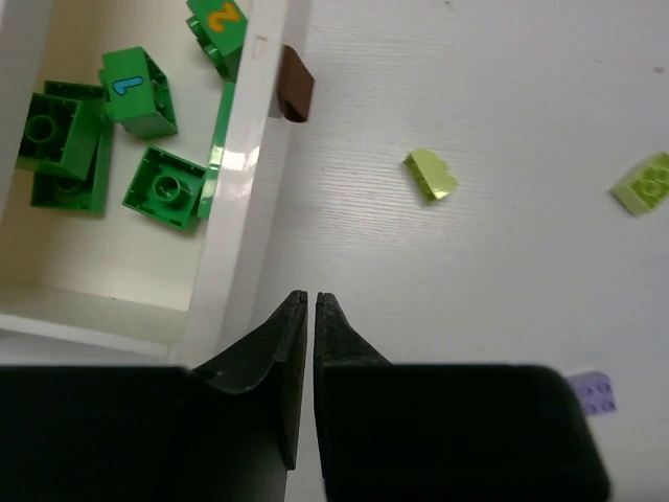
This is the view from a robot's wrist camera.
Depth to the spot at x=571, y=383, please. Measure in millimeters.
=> Depth: 360 millimeters.
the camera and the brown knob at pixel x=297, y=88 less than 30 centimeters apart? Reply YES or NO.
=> YES
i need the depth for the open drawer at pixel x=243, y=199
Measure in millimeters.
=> Around 152 millimeters.
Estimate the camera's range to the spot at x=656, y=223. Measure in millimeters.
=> Depth: 377 millimeters.
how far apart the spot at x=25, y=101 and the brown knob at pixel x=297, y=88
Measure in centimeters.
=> approx 10.2 centimeters
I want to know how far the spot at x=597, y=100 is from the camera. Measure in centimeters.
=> It's roughly 38.1 centimeters from the lens.
